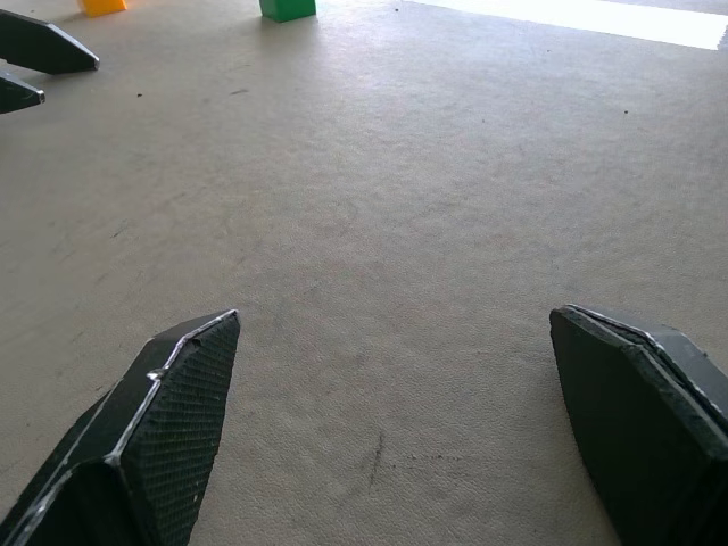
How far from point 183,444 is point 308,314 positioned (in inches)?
2.09

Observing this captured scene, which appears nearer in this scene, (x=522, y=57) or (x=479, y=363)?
(x=479, y=363)

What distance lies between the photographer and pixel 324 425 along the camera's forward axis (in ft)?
0.32

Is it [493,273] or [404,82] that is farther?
[404,82]

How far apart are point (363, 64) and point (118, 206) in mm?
147

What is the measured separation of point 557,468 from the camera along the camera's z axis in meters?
0.09

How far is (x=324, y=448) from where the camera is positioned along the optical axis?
0.306 ft

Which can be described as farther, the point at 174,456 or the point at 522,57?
the point at 522,57

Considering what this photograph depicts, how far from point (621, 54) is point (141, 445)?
265mm

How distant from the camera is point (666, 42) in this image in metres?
0.23

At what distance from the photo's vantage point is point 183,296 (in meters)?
0.13

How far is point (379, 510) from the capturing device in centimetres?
8.4

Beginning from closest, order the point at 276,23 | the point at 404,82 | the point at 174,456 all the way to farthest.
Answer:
the point at 174,456 < the point at 404,82 < the point at 276,23

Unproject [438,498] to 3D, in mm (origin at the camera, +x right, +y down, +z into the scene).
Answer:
(15, 41, 84)

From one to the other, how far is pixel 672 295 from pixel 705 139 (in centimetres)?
8.7

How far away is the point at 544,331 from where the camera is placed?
0.11m

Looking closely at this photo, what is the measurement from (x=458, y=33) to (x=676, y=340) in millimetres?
243

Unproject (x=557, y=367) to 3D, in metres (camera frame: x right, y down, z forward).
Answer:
(0.044, 0.020, 0.099)

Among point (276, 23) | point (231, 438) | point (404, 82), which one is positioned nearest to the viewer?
point (231, 438)

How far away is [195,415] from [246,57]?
24.4 centimetres

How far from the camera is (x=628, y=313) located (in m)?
0.11

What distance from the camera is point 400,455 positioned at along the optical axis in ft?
0.30

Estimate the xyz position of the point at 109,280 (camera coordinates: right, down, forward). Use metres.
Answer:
(-0.075, 0.001, 0.135)
